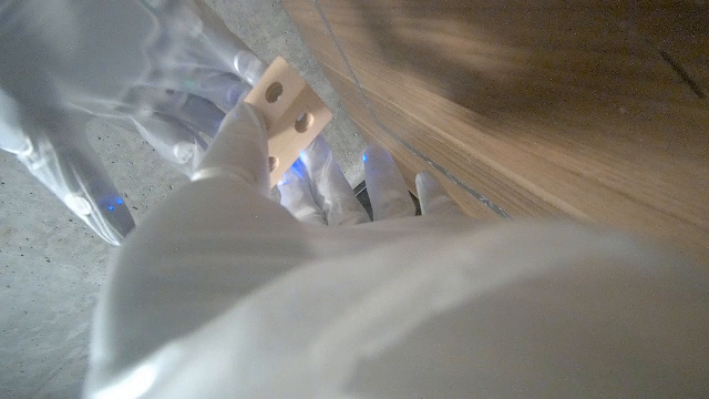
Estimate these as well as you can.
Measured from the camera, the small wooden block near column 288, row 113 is 12 centimeters away.
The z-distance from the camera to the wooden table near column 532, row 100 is 15 centimeters.
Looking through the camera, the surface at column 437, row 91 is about 23 centimeters away.
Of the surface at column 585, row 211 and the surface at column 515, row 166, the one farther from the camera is the surface at column 515, row 166.
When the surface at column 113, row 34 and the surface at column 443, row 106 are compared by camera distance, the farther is the surface at column 443, row 106.
